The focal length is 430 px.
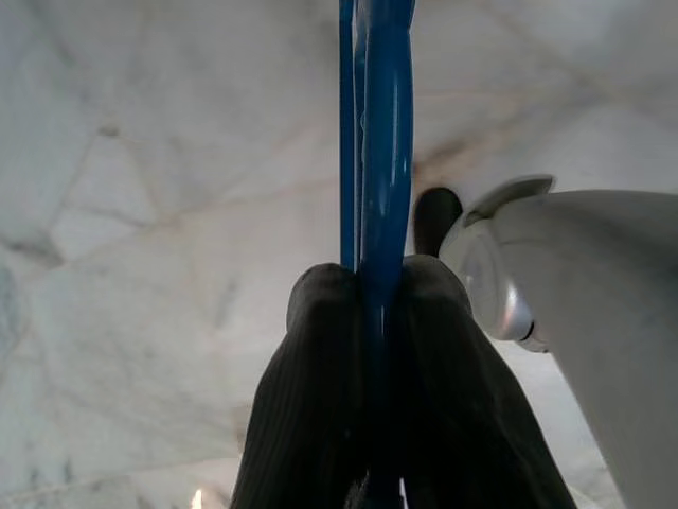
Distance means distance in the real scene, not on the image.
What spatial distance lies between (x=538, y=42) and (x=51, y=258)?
0.813 metres

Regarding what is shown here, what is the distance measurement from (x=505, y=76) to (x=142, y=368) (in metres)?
0.705

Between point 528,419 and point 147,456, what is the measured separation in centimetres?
83.6

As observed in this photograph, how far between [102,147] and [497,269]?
2.120ft

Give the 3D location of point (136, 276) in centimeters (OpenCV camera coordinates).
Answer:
(-33.2, 3.4, 69.2)

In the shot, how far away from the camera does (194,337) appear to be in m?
0.688

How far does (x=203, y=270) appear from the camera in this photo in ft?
2.216

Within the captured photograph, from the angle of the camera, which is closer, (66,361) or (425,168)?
(425,168)

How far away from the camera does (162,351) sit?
0.699 m

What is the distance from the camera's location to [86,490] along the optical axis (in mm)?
778

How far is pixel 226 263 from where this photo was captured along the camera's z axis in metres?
0.668

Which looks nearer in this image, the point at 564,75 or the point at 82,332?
the point at 564,75

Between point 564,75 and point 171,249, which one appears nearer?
point 564,75

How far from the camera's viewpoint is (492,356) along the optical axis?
6.6 cm

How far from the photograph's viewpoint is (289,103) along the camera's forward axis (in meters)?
0.616

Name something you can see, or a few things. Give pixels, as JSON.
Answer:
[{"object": "blue hanger", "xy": [376, 127]}]

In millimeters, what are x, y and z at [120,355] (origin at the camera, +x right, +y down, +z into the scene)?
(-368, 167, 712)

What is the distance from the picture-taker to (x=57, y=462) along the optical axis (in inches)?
30.76
